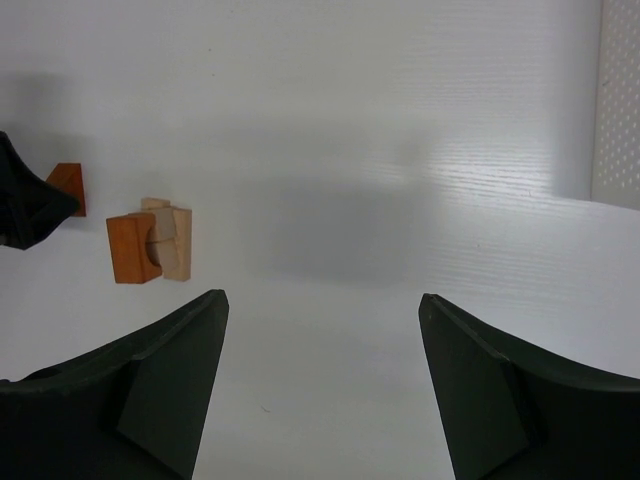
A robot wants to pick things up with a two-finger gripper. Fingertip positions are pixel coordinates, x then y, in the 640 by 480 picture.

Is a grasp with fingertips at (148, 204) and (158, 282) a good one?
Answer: Yes

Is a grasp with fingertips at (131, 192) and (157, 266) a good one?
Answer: No

